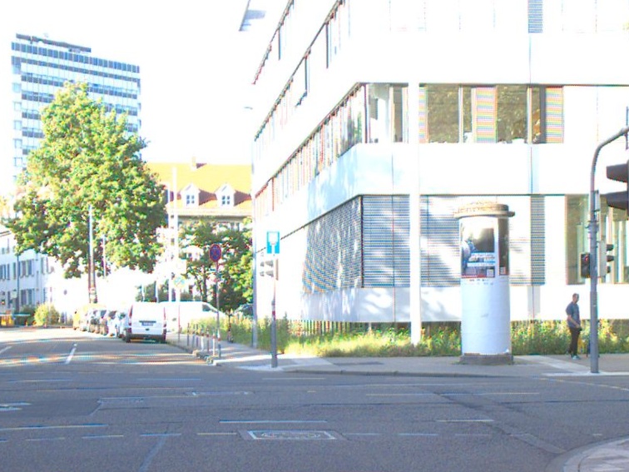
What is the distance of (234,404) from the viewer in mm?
21435

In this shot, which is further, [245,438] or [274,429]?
[274,429]

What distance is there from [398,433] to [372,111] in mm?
36149

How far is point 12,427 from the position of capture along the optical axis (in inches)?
713

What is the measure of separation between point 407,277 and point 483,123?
5919 millimetres

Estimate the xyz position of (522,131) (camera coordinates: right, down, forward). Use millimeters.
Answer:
(7980, -3767, 51538)

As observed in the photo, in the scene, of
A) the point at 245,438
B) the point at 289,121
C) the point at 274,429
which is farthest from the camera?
the point at 289,121

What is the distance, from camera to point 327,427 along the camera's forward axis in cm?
1751

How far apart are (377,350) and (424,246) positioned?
721cm

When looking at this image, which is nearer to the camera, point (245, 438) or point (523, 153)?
point (245, 438)

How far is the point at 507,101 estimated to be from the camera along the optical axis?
176ft

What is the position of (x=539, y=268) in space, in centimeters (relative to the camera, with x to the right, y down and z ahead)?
(802, 111, 4785)

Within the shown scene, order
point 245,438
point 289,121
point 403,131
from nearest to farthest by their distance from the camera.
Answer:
point 245,438 < point 403,131 < point 289,121

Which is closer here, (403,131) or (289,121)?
(403,131)

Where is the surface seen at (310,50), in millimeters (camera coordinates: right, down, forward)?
(-158, -8050, 61968)

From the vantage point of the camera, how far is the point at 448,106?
2075 inches

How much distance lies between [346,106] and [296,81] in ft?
53.6

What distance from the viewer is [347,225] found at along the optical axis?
51.0 meters

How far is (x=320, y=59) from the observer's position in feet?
190

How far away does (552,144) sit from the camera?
48.1m

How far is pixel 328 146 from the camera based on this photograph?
5708 centimetres

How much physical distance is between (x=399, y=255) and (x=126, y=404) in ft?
86.2

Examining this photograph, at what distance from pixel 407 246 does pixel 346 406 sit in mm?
26492
